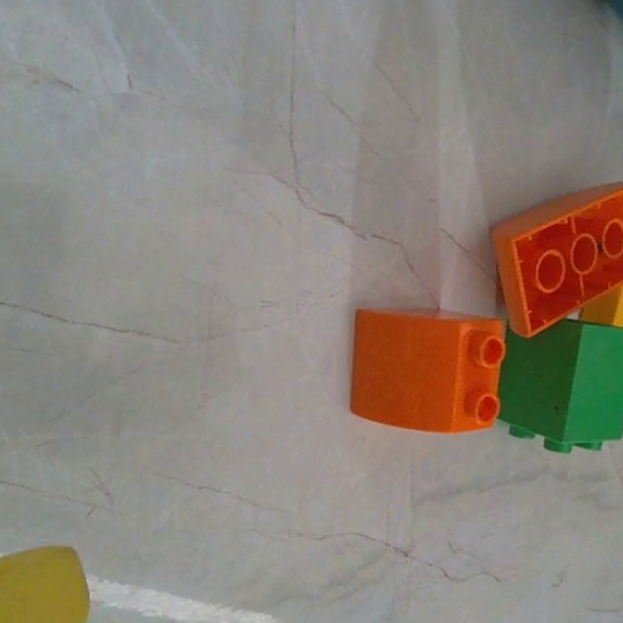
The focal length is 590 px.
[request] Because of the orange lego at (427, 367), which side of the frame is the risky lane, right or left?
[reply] Right.
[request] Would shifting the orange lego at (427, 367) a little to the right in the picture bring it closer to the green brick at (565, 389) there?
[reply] Yes.
